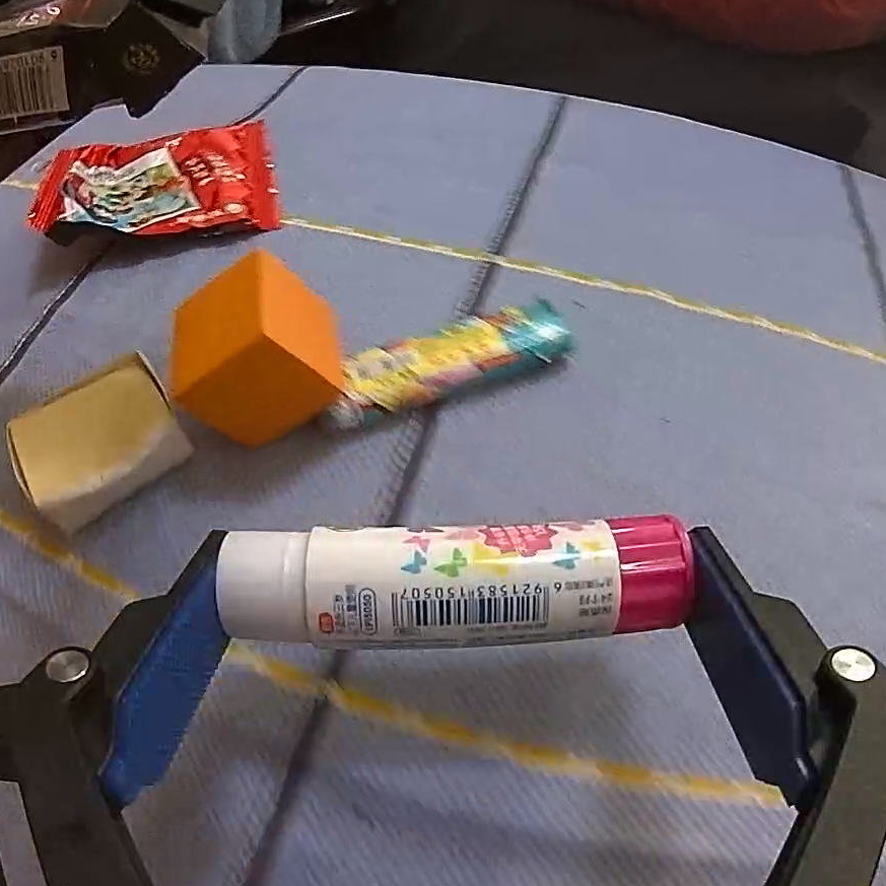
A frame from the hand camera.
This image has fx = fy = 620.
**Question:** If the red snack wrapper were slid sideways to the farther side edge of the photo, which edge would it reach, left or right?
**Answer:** right

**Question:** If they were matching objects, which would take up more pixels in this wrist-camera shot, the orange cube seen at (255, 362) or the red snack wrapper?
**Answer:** the orange cube

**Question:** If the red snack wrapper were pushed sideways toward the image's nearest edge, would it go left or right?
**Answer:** left

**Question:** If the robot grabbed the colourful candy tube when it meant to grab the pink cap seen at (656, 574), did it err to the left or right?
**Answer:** left

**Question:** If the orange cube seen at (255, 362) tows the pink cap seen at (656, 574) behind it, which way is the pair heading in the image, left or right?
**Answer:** left

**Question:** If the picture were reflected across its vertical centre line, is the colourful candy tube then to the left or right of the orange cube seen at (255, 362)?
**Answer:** left

